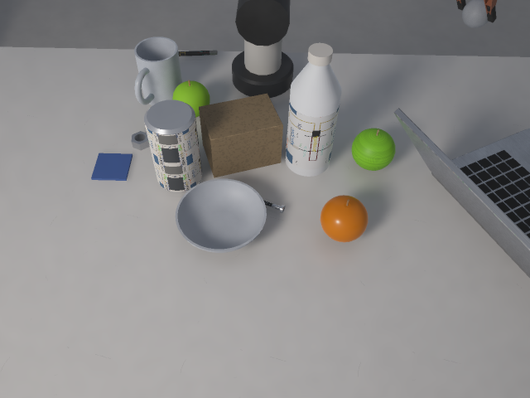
how wide is the bottle at pixel (313,114), more than 5 in?
A) Yes B) No
B) No
What's the range from the camera to the can at pixel (174,144)?
A) 5 in B) 25 in C) 12 in D) 3 in
B) 25 in
The can at pixel (174,144) length?
A) 9 in B) 5 in
B) 5 in
